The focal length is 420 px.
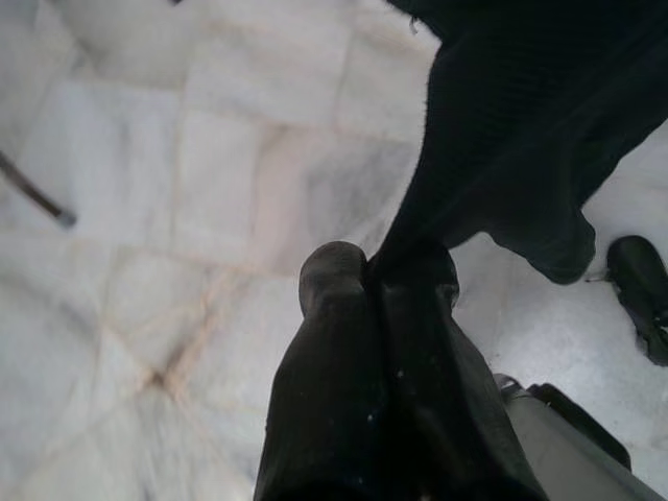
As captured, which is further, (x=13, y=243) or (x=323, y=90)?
(x=13, y=243)

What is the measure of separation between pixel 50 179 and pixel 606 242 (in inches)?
37.12

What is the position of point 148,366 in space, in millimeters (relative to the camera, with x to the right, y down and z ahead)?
(-319, 191, 707)

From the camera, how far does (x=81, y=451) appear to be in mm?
738

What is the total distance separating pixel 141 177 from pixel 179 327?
0.264m

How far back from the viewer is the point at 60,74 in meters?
0.805

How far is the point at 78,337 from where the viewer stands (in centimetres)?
73.6

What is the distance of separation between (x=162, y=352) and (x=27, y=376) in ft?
0.945

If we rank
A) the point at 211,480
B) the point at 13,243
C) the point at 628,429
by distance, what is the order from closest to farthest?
the point at 628,429 → the point at 211,480 → the point at 13,243

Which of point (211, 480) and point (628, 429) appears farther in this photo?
point (211, 480)

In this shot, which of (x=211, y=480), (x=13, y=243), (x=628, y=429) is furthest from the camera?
(x=13, y=243)

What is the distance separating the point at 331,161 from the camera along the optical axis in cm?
65.6

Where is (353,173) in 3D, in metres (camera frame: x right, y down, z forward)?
(0.026, -0.124, 0.651)

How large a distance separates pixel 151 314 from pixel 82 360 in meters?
0.163

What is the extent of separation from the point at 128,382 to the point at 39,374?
19.1 cm

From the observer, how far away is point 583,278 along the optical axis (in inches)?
23.42

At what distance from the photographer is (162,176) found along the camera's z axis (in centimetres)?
70.8

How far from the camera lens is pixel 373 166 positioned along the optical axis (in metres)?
0.646

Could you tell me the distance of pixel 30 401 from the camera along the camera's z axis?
763 mm

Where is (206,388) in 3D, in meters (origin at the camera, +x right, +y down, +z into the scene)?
(-0.215, 0.222, 0.689)

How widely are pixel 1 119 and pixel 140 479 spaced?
73.7 centimetres

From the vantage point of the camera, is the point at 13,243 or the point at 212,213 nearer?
the point at 212,213

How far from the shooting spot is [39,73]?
2.676ft
